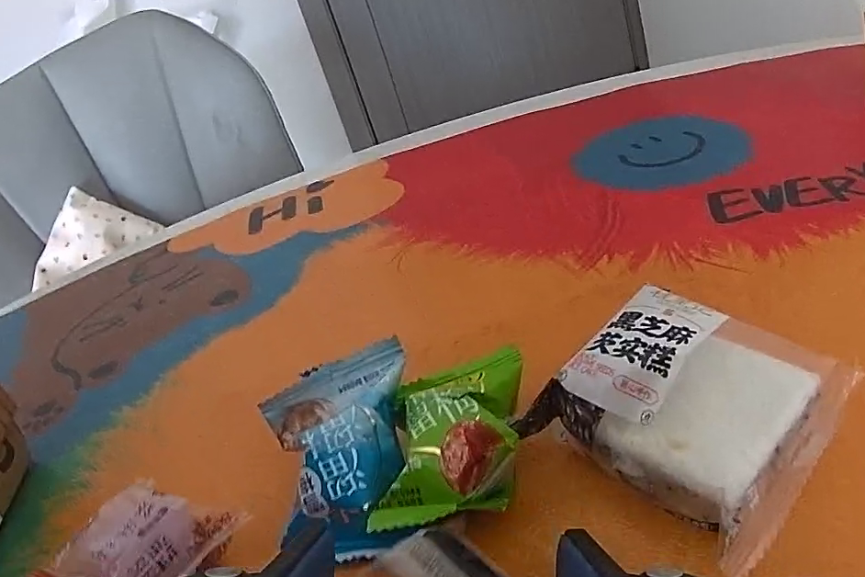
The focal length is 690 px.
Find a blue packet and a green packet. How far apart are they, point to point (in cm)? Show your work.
Blue packet: at (332, 416), depth: about 18.9 cm
Green packet: at (460, 437), depth: about 17.6 cm
Difference across the image: about 3.5 cm
Depth difference = 18.9 - 17.6 = 1.3 cm
Distance = sqrt(difference across the image^2 + depth difference^2) = sqrt(3.5^2 + 1.3^2) = 3.7 cm
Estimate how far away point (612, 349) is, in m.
0.17
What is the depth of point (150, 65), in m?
0.77
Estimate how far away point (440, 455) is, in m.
0.17
